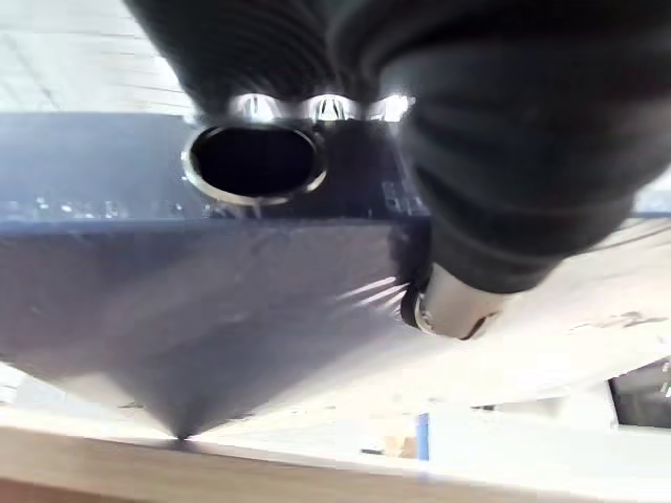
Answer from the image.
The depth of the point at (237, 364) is 0.11 m.
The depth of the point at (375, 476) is 0.11 m.
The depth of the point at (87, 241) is 0.06 m.
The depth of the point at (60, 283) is 0.07 m.
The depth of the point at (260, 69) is 0.06 m.
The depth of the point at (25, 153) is 0.07 m.
